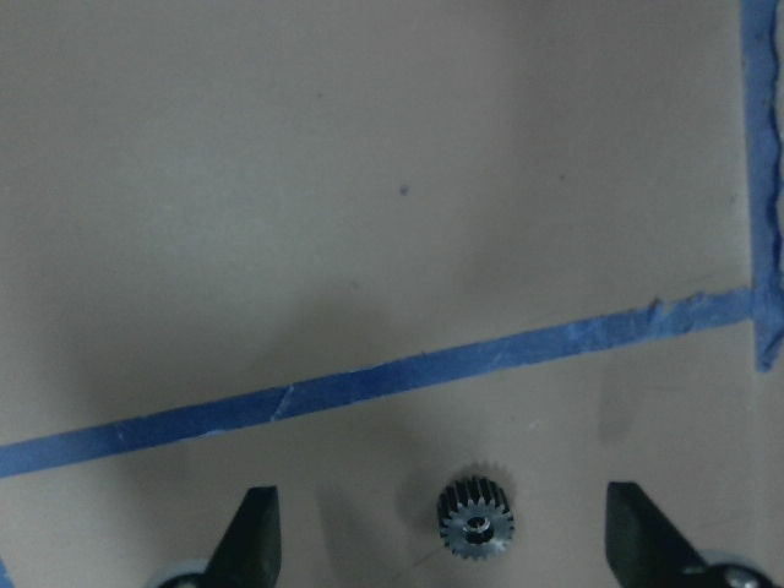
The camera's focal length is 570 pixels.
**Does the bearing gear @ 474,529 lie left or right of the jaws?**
Right

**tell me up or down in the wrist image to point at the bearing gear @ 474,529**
Down

